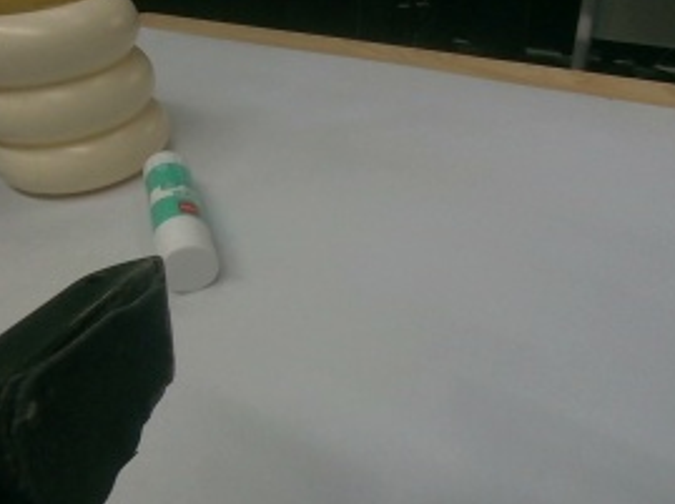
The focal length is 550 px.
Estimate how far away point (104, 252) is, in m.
0.272
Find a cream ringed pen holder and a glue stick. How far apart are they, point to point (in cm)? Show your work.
Cream ringed pen holder: at (31, 41), depth ≈ 25.9 cm
Glue stick: at (179, 231), depth ≈ 24.2 cm
Gap across the image ≈ 12.1 cm
Depth gap = 25.9 − 24.2 = 1.7 cm
Straight-line distance = √(gap across the image² + depth gap²) = √(12.1² + 1.7²) = 12.2 cm
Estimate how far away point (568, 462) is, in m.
0.175
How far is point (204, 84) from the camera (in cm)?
44.1
